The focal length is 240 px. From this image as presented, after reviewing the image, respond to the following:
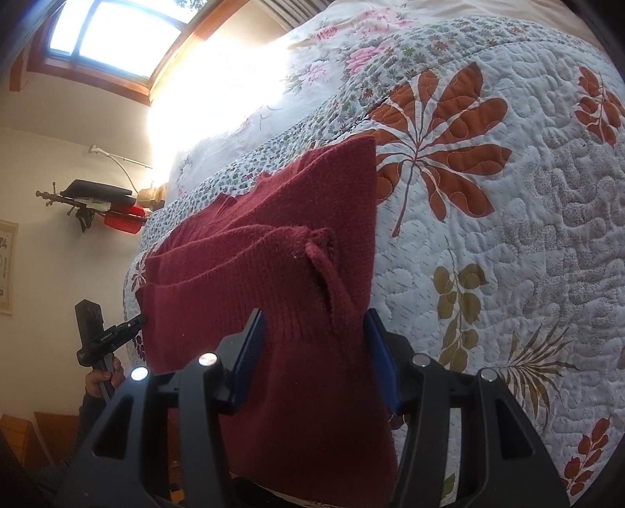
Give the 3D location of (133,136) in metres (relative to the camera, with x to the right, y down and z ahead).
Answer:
(-1.894, -1.263, 1.728)

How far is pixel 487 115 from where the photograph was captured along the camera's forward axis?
0.427ft

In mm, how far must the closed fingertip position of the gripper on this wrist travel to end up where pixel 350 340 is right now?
22

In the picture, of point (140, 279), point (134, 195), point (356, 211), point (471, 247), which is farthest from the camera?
point (134, 195)

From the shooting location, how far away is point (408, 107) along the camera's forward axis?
0.163m

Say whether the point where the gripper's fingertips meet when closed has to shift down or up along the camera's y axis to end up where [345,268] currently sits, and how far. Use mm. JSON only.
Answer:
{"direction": "up", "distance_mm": 30}

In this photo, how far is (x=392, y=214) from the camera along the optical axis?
15.9 centimetres

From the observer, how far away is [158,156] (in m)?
2.135

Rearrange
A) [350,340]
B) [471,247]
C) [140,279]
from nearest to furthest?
[350,340] → [471,247] → [140,279]

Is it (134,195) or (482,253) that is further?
(134,195)

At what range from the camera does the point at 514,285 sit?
0.141 metres

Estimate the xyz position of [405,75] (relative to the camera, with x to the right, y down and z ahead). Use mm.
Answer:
(88, -176, 171)

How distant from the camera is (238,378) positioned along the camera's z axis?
0.072m

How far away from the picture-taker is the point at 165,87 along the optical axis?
1305 mm

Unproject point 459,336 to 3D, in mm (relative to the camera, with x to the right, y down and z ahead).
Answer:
(114, 62, 157)

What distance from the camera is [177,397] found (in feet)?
0.203

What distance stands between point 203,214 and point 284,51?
785 mm

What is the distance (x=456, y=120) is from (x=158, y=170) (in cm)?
305.7

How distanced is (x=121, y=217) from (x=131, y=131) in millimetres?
899

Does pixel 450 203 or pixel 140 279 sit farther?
pixel 140 279

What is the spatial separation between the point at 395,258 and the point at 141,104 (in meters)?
2.501

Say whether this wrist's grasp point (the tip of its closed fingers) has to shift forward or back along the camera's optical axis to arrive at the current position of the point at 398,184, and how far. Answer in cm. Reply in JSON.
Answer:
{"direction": "forward", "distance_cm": 3.0}

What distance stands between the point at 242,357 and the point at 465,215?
0.176 metres

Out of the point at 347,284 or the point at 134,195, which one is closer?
the point at 347,284

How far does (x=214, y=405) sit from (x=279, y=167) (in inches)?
13.17

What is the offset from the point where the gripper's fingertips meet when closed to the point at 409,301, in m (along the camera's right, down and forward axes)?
(0.064, -0.006, 0.025)

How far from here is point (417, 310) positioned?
15.4 cm
